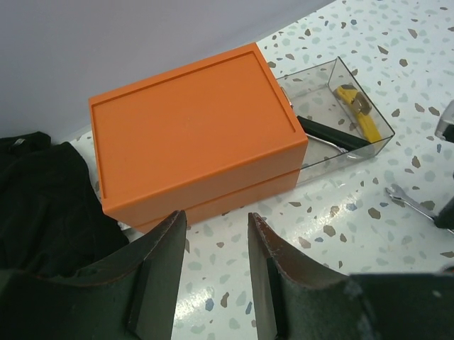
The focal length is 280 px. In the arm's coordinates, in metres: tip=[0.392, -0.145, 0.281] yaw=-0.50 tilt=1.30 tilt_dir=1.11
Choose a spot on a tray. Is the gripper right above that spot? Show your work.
Tray: pixel (372, 148)
Spot straight below the gripper: (250, 272)
Error right in the image ≈ 0.183 m
Error up in the image ≈ 0.159 m
Image right, in the arm's axes = (cos(yaw), sin(yaw)) = (cos(-0.50), sin(-0.50)) = (0.878, -0.479)
Image up, in the arm's axes = (-sin(yaw), cos(yaw)) = (0.479, 0.878)
Move = error right × image right + error up × image up = 0.183 × (0.878, -0.479) + 0.159 × (0.479, 0.878) = (0.237, 0.052) m
New position = tip + move = (0.392, -0.145) + (0.237, 0.052) = (0.629, -0.093) m
Length of the move = √(0.237² + 0.052²) = 0.243 m
Lined up (within 0.02 m)? 0.243 ≥ 0.02, so no
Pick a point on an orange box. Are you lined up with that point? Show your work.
Orange box: pixel (192, 135)
Spot straight below the gripper: (250, 272)
Error right in the image ≈ -0.051 m
Error up in the image ≈ 0.133 m
Image right, in the arm's axes = (cos(yaw), sin(yaw)) = (cos(-0.50), sin(-0.50)) = (0.878, -0.479)
Image up, in the arm's axes = (-sin(yaw), cos(yaw)) = (0.479, 0.878)
Move = error right × image right + error up × image up = -0.051 × (0.878, -0.479) + 0.133 × (0.479, 0.878) = (0.019, 0.141) m
New position = tip + move = (0.392, -0.145) + (0.019, 0.141) = (0.411, -0.004) m
Length of the move = √(0.019² + 0.141²) = 0.142 m
Lined up (within 0.02 m)? 0.142 ≥ 0.02, so no
